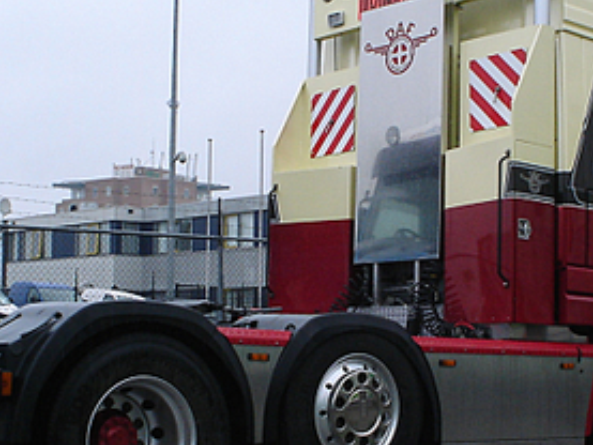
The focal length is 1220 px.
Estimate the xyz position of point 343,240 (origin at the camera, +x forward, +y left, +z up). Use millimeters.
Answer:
(8361, -325, -125)

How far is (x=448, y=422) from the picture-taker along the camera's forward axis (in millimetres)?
6828

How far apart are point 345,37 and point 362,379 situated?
332cm

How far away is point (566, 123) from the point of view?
7.59m

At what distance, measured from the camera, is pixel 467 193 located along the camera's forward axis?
7.45 m

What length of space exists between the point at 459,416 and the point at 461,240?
113 centimetres

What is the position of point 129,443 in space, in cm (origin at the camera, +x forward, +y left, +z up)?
(558, 76, -101)

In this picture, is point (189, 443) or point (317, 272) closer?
point (189, 443)

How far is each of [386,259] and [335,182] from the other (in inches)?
29.1

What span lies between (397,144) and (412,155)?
0.54ft

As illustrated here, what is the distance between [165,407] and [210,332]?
0.41 metres

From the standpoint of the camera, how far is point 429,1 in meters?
8.07

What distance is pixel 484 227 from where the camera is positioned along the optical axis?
7.28 meters

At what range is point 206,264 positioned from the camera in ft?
60.1

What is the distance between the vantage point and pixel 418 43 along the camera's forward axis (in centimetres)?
806

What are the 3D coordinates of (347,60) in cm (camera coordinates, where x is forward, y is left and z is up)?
(889, -38, 118)

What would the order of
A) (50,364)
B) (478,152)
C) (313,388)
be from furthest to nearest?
(478,152), (313,388), (50,364)

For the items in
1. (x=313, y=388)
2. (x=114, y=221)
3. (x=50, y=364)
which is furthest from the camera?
(x=114, y=221)

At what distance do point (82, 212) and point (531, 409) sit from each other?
3578 centimetres

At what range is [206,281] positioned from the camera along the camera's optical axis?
18272mm

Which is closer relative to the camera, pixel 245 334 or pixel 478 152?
pixel 245 334

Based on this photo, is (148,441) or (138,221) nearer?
(148,441)

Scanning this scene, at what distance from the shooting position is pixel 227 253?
1869 centimetres
